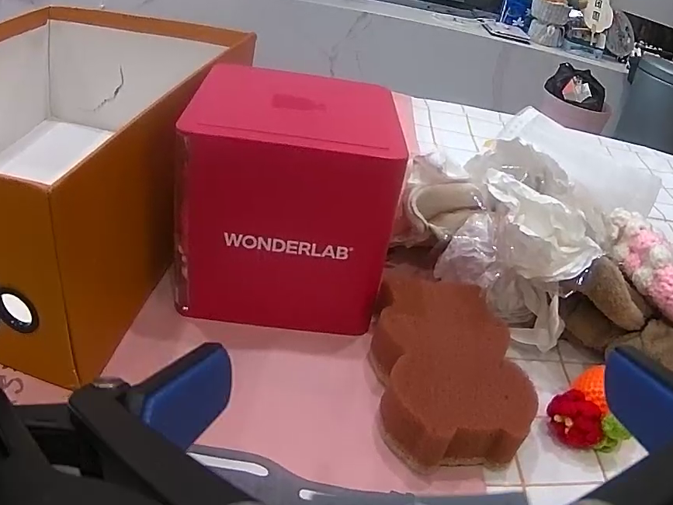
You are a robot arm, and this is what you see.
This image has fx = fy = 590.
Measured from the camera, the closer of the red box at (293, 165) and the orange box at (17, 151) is the red box.
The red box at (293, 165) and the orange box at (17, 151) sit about 29.6 centimeters from each other.
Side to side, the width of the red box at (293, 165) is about 11.1 centimeters.
